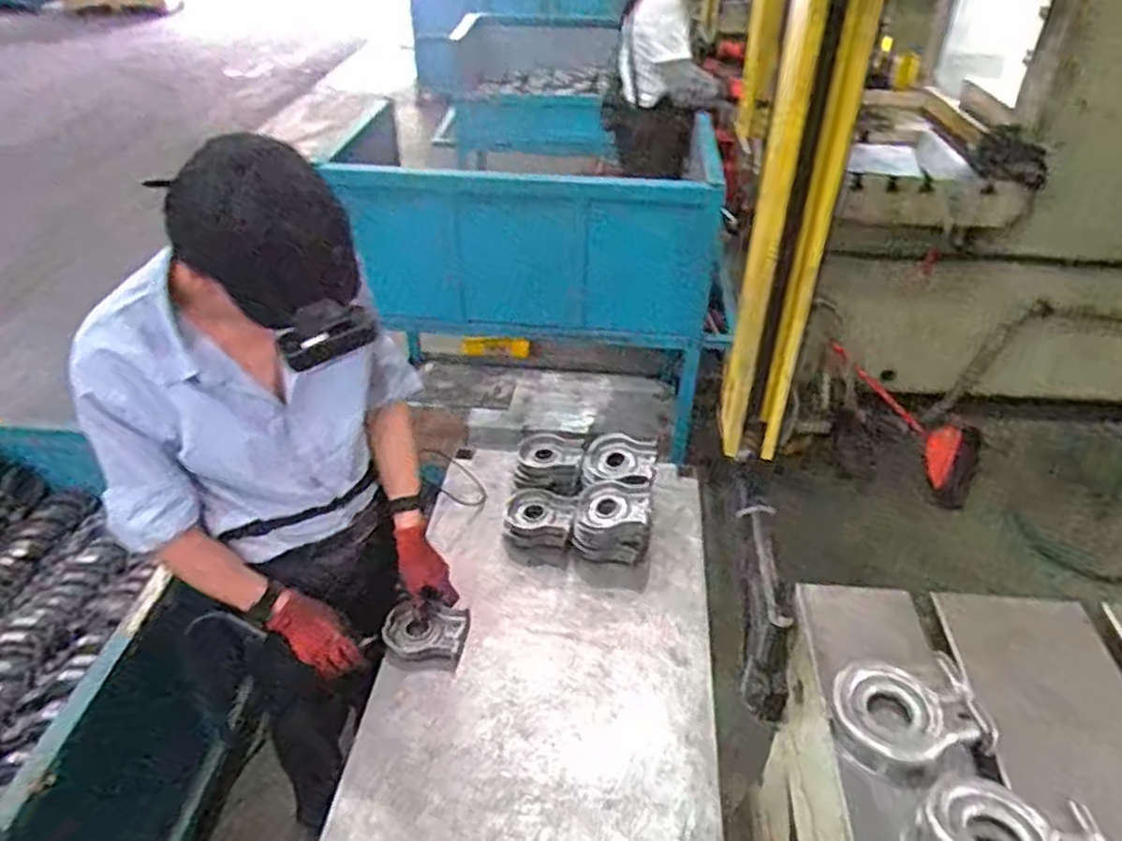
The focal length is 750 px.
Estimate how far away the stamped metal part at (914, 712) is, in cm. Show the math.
Opposite edges: (834, 724), (992, 724)
Physical size ≈ 14.0 cm
Size in pixels = 992 − 834 = 158 px
Depth = focal length × physical size / size in pixels = 750 × 14.0 / 158 = 66.5 cm
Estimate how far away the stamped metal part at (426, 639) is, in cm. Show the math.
Opposite edges: (381, 633), (469, 633)
Physical size ≈ 13.7 cm
Size in pixels = 469 − 381 = 88 px
Depth = focal length × physical size / size in pixels = 750 × 13.7 / 88 = 116.8 cm
